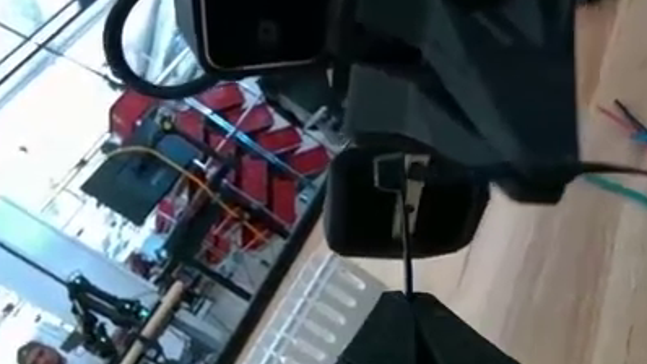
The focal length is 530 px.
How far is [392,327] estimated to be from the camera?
83 millimetres

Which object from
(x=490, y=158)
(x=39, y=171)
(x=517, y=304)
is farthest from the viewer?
(x=39, y=171)

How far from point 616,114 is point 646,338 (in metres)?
0.138

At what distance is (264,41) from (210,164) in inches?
130.66

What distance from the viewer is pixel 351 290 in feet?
1.211

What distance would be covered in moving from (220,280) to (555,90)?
11.251 ft

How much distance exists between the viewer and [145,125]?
3400 millimetres

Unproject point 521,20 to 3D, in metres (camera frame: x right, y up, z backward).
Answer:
(0.043, 0.035, -0.114)

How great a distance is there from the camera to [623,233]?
0.197m

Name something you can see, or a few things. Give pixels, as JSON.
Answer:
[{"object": "thin black ziptie", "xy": [410, 254]}]

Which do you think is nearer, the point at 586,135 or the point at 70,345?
the point at 586,135

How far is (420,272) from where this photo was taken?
343mm

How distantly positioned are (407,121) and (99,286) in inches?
128.59

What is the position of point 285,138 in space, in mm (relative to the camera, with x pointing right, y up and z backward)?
(-291, 333, -4240)

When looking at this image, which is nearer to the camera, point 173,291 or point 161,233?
point 173,291

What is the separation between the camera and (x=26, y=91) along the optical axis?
3.471m

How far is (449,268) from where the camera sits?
0.308m

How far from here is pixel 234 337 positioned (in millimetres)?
672
